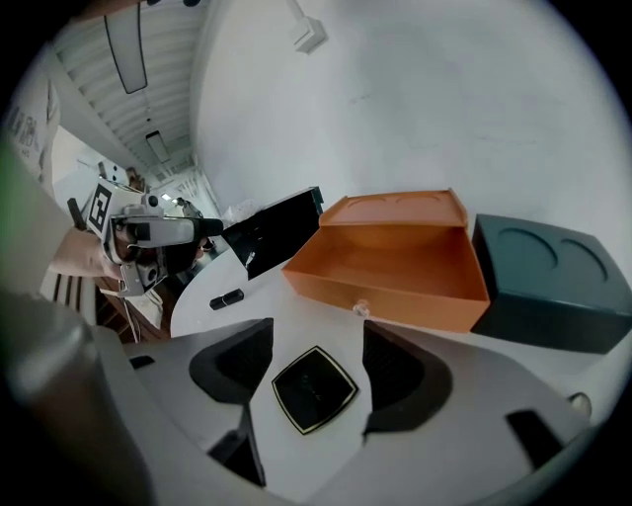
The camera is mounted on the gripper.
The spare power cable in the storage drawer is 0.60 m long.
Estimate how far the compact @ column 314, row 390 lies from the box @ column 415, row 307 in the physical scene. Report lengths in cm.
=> 12.0
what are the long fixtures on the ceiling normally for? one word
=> Lighting
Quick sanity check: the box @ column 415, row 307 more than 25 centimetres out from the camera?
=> no
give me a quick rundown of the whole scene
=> A white table against a white wall holds several boxes and a couple of small dark items. The gripper's fingers are in the foreground, and someone's hand with another device is on the left. A corridor or long room stretches away behind it.
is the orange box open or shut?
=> Open, lid up
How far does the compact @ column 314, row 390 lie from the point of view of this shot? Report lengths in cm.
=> 10.6
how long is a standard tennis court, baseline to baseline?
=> About 23.77 m (78 ft)
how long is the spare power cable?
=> The spare power cable is 0.60 m long.
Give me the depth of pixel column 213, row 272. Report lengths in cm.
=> 43.2
